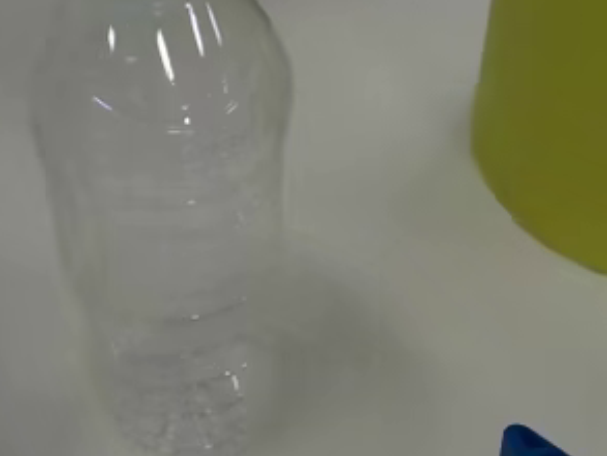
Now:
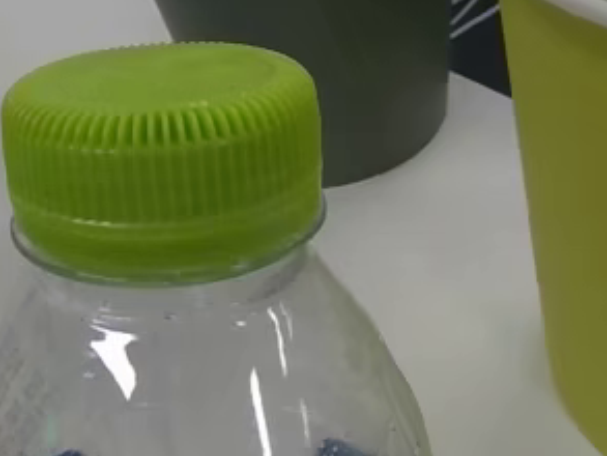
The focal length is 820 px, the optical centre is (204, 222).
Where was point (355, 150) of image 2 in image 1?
out of view
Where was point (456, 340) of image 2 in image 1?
[389, 107]
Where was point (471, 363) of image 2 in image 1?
[400, 128]
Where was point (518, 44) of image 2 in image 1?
out of view
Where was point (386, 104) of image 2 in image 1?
out of view
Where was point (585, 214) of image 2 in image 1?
out of view
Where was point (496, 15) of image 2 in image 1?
out of view
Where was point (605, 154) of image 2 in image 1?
out of view
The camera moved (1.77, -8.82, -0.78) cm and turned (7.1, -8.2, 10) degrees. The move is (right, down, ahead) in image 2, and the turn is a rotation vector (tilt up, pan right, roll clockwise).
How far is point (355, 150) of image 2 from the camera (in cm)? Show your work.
Match in image 1: out of view, so can't triangulate
Estimated depth ≈ 49.5 cm
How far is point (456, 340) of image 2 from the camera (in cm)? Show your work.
Match in image 1: (389, 107)
Lens distortion: small
With the camera's turn undone = (389, 107) rotated by (-7.1, 8.2, -10) degrees = (499, 165)
Shift in y = 165 − 340 = -175 px
Pixels from centre = 165 − 222 = -57 px
Depth = (focal length × move down − pixels from centre × move ahead) / shift = (820 × (-8.82) − (-57) × (-0.78)) / (-175) = (-7232.4 − 44.46) / (-175) = -7276.86 / (-175) = 41.6 cm
